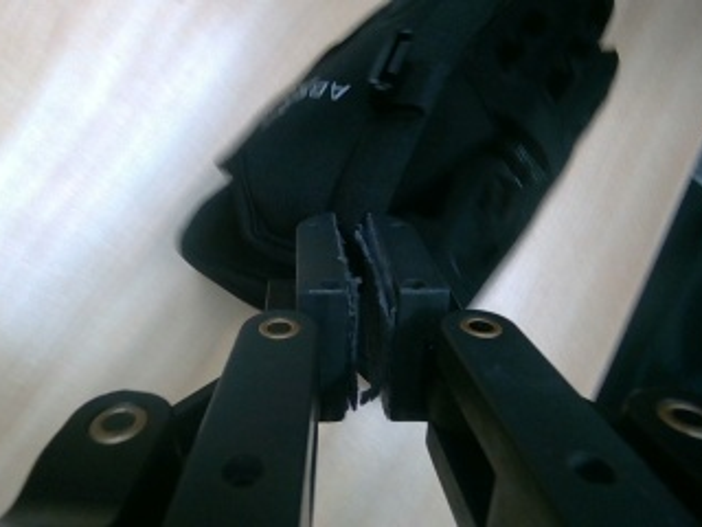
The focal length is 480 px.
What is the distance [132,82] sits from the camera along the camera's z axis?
183mm

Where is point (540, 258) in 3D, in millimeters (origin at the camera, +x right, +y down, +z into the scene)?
(80, -2, 208)

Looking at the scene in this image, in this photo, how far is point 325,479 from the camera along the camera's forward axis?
0.548 ft

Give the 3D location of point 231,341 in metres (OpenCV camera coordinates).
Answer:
(-0.043, 0.028, 0.170)

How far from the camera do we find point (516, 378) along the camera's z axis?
66mm

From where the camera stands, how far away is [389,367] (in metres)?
0.087

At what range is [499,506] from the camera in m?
0.059

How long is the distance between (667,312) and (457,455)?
0.230 meters

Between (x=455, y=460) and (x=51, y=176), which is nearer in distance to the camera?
(x=455, y=460)

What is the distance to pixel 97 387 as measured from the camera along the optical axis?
0.156 m

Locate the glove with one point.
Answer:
(424, 141)

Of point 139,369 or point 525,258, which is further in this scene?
point 525,258

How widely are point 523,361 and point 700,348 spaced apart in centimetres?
22.6

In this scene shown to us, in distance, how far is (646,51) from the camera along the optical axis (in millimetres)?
251

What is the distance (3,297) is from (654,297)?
0.293m

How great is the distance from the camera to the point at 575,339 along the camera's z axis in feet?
0.667

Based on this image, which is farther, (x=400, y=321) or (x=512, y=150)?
(x=512, y=150)

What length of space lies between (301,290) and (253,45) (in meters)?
0.155
